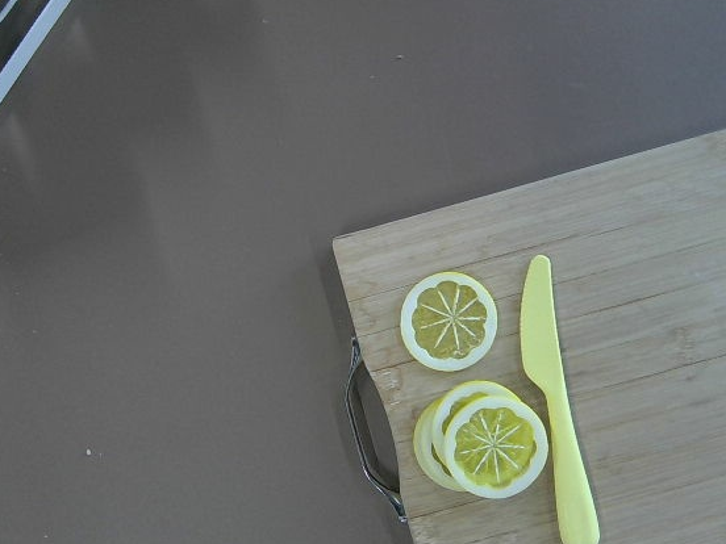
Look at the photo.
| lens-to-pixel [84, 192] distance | 15.6 inches. |
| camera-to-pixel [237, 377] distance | 15.2 inches. |
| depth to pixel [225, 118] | 15.5 inches. |
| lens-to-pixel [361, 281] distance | 14.6 inches. |
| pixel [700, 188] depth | 14.4 inches. |
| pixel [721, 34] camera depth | 15.1 inches. |
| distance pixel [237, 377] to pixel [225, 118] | 6.5 inches. |
